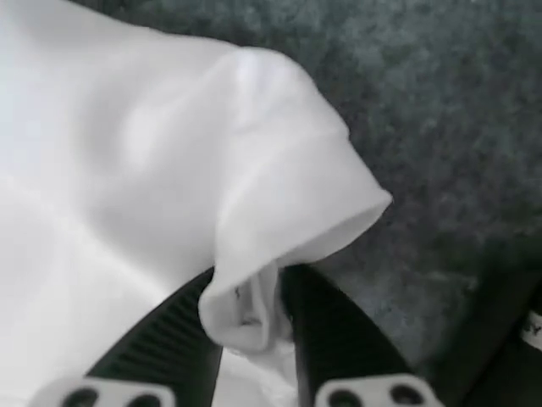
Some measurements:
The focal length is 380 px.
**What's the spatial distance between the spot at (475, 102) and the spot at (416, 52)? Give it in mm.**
21 millimeters

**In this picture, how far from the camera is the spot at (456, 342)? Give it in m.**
0.134 meters

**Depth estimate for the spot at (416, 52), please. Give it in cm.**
9.8 centimeters

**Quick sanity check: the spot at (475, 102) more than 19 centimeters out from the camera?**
nope

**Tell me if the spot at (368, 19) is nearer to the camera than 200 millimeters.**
yep

